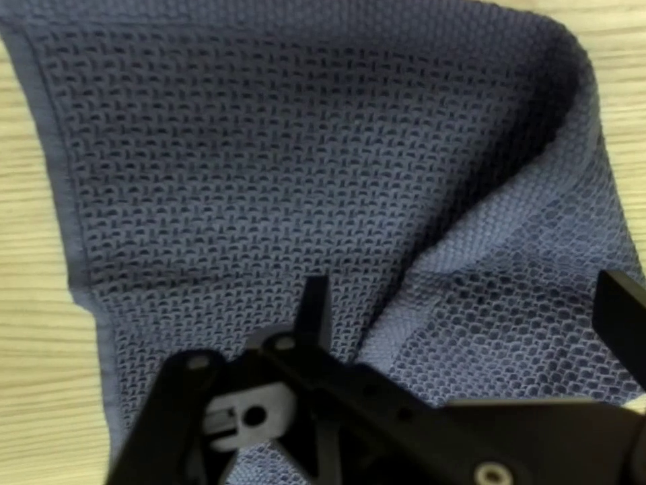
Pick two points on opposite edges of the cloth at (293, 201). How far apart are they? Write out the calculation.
Physical size ~ 18.7 cm
Edge pixels: (59, 224), (609, 171)
Size in pixels = sqrt((609 - 59)**2 + (224 - 171)**2) = 553 px
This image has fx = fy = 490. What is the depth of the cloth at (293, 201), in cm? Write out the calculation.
Depth = focal length * physical size / size in pixels = 490 * 18.7 / 553 = 16.6 cm
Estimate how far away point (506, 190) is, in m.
0.158
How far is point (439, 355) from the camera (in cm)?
21.2
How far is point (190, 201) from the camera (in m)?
0.173
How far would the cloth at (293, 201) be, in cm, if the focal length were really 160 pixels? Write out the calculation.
Depth = focal length * physical size / size in pixels = 160 * 18.7 / 553 = 5.4 cm
